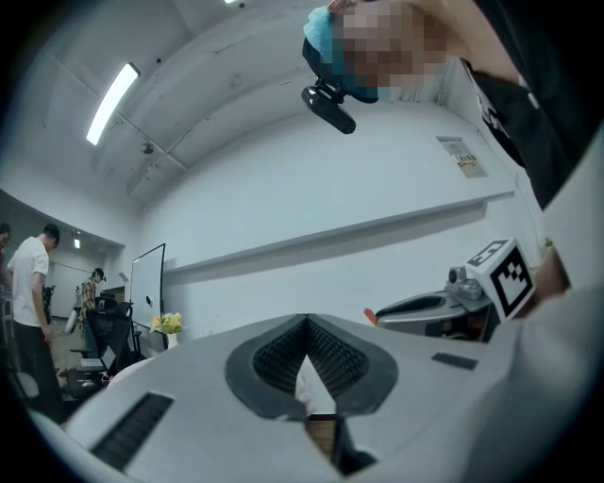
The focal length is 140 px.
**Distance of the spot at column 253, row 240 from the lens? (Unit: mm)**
1023 millimetres

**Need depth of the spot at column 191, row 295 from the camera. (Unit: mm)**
1237 millimetres

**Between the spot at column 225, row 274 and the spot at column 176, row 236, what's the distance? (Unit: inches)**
33.2 inches

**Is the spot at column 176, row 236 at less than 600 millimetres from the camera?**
No

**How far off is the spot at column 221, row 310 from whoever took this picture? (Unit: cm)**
110.5 centimetres

